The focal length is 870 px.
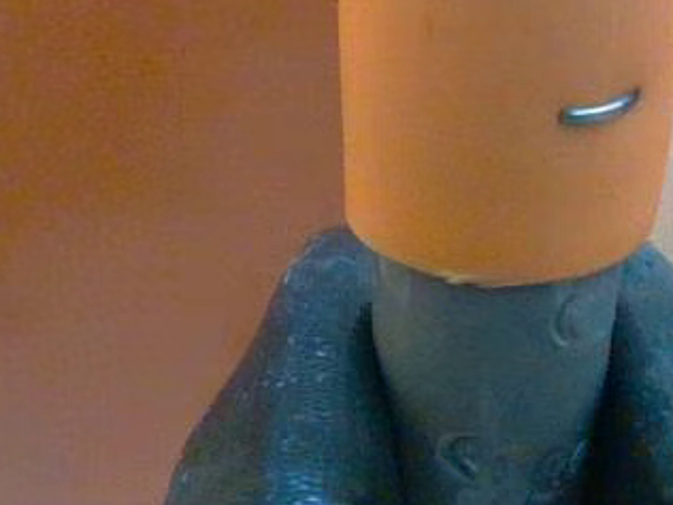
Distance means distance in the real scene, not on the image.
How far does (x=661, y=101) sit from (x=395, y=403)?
31 mm

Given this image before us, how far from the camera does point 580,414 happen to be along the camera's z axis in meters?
0.068

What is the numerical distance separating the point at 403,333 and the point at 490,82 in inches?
0.83

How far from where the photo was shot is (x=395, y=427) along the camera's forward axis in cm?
7.2

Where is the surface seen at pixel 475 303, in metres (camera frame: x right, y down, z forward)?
(0.010, 0.004, 0.061)

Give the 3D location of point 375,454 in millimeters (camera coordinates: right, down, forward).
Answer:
(3, 15, 65)

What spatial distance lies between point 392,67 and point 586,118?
1.3 cm

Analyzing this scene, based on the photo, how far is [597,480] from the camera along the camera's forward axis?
0.240 ft

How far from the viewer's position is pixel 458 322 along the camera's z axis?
6.2 cm

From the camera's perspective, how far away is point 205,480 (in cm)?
6.3

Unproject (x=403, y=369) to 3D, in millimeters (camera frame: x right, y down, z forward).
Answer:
(5, 9, 67)

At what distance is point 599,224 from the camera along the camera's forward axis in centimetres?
5.8

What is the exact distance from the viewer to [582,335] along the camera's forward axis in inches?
2.48

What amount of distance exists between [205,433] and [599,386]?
31 millimetres

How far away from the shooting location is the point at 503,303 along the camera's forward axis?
60mm

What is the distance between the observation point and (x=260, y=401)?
0.218 ft

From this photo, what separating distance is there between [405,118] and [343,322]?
0.073 ft

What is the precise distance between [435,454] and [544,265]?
0.020 metres
